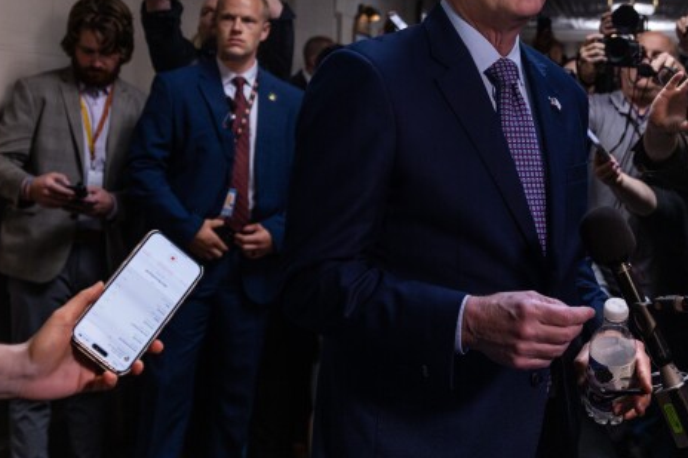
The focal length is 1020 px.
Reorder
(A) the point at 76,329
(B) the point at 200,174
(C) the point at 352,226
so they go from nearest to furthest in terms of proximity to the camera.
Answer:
(A) the point at 76,329
(C) the point at 352,226
(B) the point at 200,174

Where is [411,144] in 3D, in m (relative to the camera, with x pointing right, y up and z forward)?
(0.10, 0.12, 1.48)

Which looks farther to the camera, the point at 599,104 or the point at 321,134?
the point at 599,104

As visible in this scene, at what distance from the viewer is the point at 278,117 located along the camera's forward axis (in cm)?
337

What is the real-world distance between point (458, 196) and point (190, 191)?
1922 millimetres

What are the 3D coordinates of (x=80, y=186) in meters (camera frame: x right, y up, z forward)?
(-0.79, 0.14, 3.25)

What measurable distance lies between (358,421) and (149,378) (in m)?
1.90

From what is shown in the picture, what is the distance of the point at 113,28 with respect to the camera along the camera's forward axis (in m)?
3.46

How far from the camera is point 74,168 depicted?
347 cm

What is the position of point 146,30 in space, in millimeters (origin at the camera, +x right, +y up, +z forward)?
(-702, 716, 3717)

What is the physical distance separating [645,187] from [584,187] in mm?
1440

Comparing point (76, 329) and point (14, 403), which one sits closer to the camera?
point (76, 329)

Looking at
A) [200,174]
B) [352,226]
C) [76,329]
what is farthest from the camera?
[200,174]

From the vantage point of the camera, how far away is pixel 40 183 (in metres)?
3.25

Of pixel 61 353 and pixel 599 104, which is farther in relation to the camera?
pixel 599 104

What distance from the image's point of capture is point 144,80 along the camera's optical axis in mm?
4707

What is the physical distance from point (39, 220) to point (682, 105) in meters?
2.12

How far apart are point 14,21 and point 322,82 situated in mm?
2406

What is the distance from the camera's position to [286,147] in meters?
3.40

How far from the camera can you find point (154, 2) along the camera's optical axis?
145 inches

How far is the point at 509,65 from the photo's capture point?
5.32 feet

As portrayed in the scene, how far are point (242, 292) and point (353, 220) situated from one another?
1.92 metres

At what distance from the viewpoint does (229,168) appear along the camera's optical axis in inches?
130
